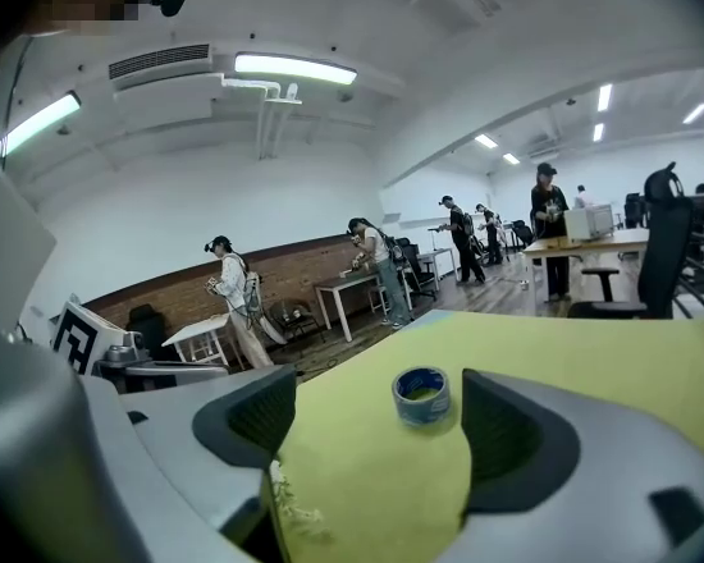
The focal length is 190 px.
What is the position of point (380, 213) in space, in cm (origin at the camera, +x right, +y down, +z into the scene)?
(50.8, -124.3, 335.7)

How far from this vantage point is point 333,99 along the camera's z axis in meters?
2.083

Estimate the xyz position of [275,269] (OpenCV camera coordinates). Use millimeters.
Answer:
(-1094, -171, 2714)

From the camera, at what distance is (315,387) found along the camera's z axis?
41.4 centimetres

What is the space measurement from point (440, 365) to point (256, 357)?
1.865 metres

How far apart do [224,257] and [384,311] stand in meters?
2.289

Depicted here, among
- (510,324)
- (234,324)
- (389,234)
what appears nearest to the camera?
(510,324)

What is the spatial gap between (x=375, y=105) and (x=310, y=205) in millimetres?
1899

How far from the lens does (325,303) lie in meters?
3.026

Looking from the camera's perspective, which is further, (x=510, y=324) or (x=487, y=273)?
(x=487, y=273)

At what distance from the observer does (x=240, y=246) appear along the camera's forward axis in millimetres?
2448

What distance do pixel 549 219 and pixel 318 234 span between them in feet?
9.700

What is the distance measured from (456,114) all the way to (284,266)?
3.033m

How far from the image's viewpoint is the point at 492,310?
198.6 cm

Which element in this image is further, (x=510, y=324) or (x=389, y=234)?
(x=389, y=234)

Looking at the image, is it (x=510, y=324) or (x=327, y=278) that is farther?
(x=327, y=278)

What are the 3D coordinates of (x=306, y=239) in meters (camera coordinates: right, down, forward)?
(-0.680, -0.614, 2.830)

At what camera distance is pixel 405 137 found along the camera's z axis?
242.6 cm

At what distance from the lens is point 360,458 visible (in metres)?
0.210

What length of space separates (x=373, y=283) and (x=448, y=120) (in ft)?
8.902

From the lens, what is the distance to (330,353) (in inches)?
84.88

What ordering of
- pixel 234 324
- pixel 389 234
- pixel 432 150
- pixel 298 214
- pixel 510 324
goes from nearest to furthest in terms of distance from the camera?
pixel 510 324
pixel 234 324
pixel 432 150
pixel 298 214
pixel 389 234

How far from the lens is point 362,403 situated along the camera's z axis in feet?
1.055
